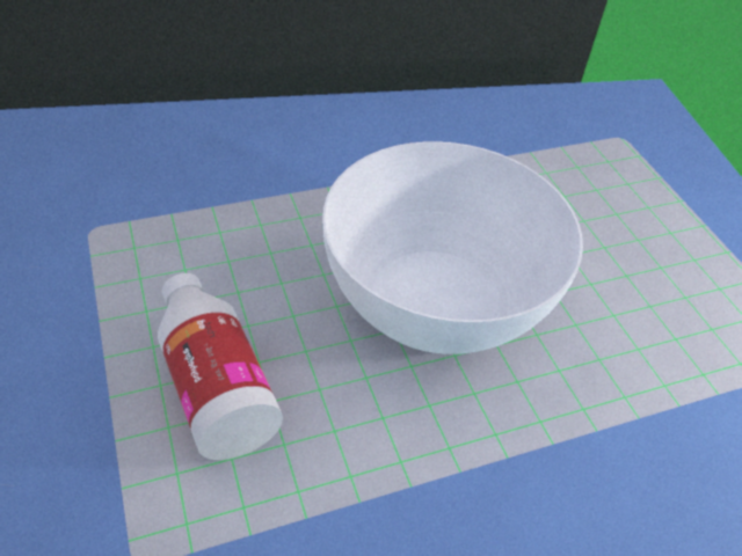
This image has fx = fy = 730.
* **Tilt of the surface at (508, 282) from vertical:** 43°
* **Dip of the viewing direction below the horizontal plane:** 47°
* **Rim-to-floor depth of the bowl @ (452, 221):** 3.5 inches
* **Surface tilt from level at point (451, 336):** 80°
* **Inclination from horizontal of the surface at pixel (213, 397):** 23°
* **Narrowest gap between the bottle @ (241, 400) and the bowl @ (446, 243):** 3.1 inches
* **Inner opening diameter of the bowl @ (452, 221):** 7.6 inches
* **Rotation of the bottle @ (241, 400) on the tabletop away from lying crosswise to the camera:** 64°
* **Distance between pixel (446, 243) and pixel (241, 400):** 10.3 inches
